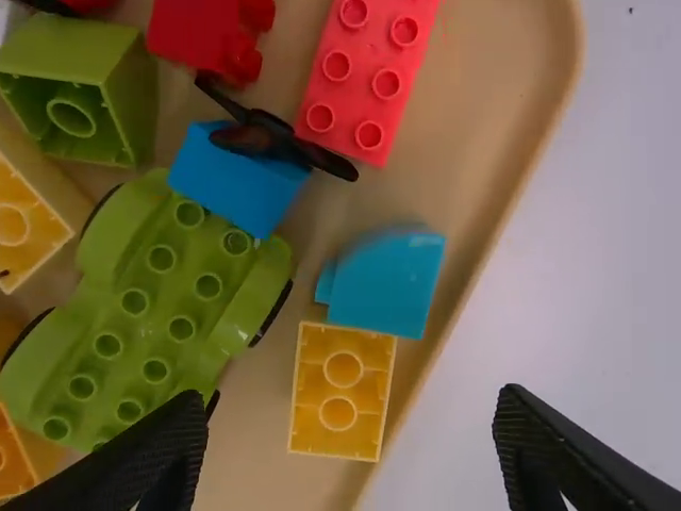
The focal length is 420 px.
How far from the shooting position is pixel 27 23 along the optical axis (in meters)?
0.121

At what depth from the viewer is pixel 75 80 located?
0.111 metres

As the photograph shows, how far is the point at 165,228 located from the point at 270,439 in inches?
3.81

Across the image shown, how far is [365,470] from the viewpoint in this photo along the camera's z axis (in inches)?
6.69

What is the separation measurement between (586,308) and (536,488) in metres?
0.100

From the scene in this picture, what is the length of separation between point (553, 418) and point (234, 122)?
113 mm

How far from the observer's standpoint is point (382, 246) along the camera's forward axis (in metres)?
0.121

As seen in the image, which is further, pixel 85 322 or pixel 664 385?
pixel 664 385

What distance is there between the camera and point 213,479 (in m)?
0.173

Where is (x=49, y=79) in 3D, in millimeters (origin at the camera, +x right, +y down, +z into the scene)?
(-89, -53, 122)

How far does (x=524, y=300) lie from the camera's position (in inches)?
6.23

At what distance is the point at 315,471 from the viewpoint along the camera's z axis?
0.171 meters

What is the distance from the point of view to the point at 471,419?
168 millimetres

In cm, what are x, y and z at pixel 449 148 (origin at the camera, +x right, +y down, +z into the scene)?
(3.5, -3.9, 14.5)

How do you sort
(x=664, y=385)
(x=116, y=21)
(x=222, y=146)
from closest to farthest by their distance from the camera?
(x=222, y=146)
(x=116, y=21)
(x=664, y=385)

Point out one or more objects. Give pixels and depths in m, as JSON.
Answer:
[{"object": "small yellow block", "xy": [342, 392], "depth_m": 0.141}, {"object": "blue block", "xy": [237, 181], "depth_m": 0.115}, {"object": "green block", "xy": [81, 89], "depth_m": 0.118}, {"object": "teal sloped block", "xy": [385, 283], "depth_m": 0.122}, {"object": "red block", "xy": [368, 75], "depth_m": 0.131}]

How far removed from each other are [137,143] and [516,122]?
0.126m

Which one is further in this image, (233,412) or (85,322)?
(233,412)
